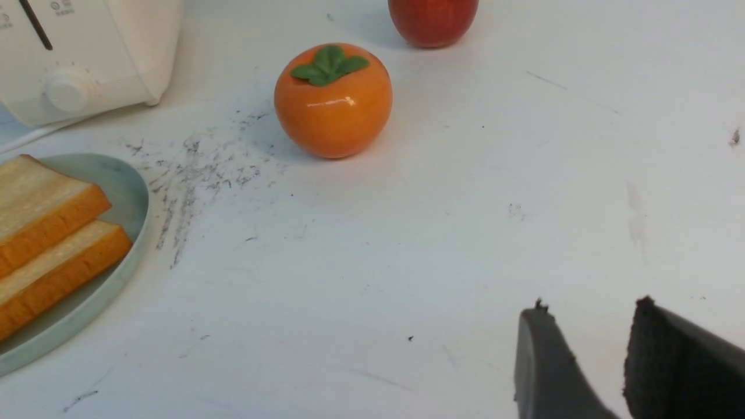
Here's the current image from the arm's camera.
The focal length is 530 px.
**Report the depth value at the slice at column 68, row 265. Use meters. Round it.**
Roughly 0.29 meters

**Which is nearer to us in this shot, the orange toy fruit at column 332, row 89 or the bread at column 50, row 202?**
The bread

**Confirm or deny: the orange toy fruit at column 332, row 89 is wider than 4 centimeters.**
Yes

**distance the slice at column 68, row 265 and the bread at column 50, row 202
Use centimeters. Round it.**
Roughly 5 centimeters

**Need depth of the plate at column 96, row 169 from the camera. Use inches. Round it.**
Roughly 15 inches

